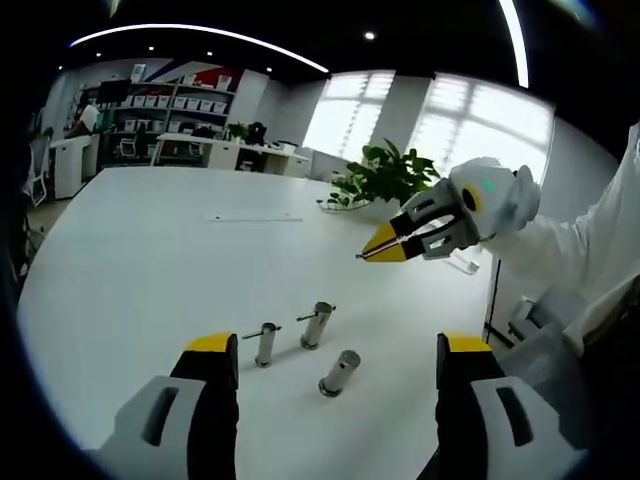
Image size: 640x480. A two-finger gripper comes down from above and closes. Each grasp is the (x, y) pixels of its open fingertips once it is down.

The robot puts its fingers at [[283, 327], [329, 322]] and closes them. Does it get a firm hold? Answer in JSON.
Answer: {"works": true}

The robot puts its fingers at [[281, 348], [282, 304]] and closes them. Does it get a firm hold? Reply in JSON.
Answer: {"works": false, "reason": "blocked"}

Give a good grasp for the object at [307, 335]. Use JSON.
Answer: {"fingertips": [[292, 315], [337, 340]]}

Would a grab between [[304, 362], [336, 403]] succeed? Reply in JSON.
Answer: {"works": false, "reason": "misses"}

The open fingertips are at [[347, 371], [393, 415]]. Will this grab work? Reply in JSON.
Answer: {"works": false, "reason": "finger_hits_object"}

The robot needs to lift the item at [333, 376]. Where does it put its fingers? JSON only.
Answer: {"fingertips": [[318, 350], [363, 396]]}

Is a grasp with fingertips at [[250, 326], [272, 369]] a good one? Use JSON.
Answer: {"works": true}

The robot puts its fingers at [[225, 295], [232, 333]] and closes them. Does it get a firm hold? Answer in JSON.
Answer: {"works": false, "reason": "misses"}

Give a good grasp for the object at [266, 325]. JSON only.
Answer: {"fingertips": [[255, 325], [270, 368]]}

